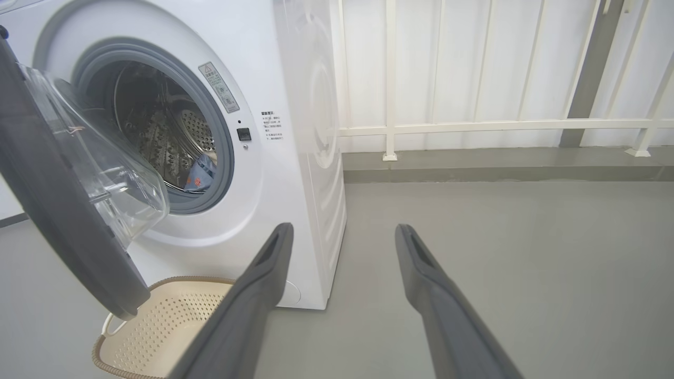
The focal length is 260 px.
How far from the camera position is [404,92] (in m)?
1.254

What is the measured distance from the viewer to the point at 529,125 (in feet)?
3.879

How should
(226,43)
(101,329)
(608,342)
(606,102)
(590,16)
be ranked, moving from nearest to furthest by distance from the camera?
(226,43) → (608,342) → (101,329) → (590,16) → (606,102)

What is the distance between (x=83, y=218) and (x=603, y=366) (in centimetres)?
85.9

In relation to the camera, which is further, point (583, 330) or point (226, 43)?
point (583, 330)

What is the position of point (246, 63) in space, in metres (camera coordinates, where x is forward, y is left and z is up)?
(0.380, 0.132, 0.218)

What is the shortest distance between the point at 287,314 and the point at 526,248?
750 millimetres

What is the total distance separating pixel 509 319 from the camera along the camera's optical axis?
593mm

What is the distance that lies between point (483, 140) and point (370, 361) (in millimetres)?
1296

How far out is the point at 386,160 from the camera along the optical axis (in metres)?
1.346

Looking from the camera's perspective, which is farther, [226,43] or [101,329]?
[101,329]

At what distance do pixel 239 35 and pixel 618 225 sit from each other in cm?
124.0

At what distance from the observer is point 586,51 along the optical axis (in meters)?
1.069

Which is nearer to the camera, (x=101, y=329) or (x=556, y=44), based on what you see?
(x=101, y=329)

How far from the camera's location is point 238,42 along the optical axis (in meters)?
0.368

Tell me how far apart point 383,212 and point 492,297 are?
50.4 centimetres

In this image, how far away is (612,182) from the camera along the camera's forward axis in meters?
1.080

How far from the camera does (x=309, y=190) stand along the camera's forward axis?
1.692 ft

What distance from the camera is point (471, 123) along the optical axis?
122.7cm

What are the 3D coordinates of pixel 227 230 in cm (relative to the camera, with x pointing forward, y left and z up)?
(57.6, 24.2, -4.5)

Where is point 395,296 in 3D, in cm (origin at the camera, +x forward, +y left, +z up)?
(68.7, -15.8, -23.1)

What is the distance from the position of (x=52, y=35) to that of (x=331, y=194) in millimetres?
624

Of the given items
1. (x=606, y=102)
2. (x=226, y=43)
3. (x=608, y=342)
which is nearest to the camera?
(x=226, y=43)
